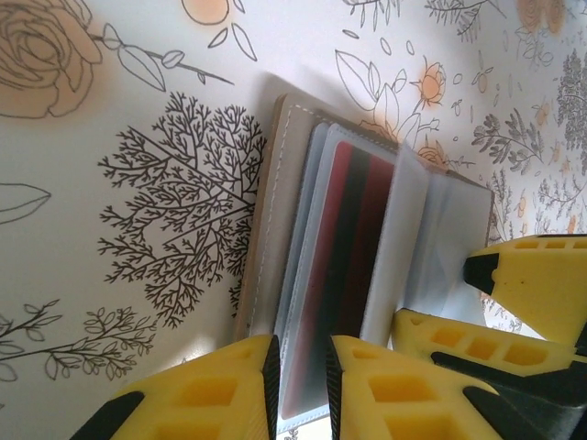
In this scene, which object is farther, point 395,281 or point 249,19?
point 395,281

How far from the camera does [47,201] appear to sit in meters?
0.073

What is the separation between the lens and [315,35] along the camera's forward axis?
0.110 m

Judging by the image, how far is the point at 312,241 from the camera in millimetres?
108

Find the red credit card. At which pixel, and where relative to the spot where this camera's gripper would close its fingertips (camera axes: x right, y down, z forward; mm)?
(340,238), offset (12, -28, 23)

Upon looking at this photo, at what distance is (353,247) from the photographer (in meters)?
0.121

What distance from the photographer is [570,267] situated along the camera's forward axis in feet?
0.507

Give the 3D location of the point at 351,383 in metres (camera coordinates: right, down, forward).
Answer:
(0.010, 0.030, 0.065)

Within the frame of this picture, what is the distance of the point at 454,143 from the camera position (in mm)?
172

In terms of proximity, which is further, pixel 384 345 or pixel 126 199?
pixel 384 345

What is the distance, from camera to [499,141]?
0.203 m

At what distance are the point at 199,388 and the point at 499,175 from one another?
20.5cm

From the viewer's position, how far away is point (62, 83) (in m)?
0.072

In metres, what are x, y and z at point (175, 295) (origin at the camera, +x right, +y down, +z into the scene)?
(-0.032, 0.020, 0.093)

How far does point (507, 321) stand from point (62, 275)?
269 mm

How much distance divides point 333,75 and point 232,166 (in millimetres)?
48

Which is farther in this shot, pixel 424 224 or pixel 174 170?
pixel 424 224

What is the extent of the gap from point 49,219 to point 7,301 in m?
0.018
